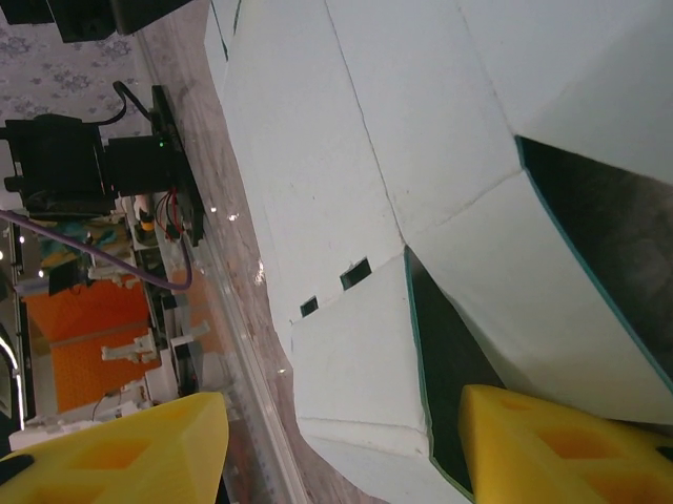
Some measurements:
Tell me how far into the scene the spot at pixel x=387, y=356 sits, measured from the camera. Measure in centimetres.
10.0cm
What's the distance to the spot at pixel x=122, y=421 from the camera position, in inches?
3.0in
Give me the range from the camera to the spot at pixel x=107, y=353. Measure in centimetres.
273.4cm
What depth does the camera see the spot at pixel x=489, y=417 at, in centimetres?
7.7cm
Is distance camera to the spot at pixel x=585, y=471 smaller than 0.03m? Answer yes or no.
no
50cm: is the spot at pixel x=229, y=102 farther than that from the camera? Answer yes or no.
no
